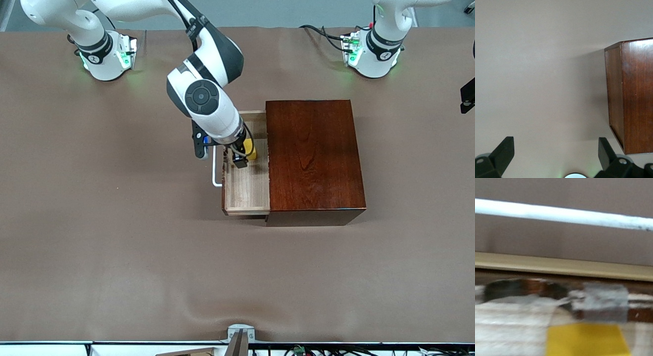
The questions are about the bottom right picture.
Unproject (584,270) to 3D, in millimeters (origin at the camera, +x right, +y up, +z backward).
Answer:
(11, -2, -151)

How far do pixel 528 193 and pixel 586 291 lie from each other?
0.612ft

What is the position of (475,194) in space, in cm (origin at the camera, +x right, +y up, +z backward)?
(-8.4, 6.9, -29.1)

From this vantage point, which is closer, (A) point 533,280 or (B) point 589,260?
(A) point 533,280

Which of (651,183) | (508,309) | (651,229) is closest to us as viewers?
(651,229)

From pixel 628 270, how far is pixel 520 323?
0.083 meters

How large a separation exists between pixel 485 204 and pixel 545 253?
160mm

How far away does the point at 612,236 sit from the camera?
0.999ft

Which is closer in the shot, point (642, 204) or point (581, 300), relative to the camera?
point (581, 300)

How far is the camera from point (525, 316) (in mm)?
195

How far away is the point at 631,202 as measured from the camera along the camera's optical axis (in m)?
0.296

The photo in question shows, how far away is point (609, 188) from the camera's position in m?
0.291

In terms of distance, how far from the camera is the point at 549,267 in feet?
0.495

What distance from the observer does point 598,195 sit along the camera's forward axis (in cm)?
29.3

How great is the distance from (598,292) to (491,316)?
94mm

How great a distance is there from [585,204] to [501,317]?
15.3cm

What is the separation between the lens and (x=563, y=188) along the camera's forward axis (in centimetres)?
29.0

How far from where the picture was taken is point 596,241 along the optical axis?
1.004 feet

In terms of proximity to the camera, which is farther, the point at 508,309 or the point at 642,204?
the point at 642,204

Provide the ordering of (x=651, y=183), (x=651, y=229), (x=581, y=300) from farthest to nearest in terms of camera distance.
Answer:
(x=651, y=183) → (x=651, y=229) → (x=581, y=300)

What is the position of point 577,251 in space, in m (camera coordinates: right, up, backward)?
(0.015, 0.017, -0.308)

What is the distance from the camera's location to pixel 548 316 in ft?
0.640

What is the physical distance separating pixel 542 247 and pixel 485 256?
0.145 metres
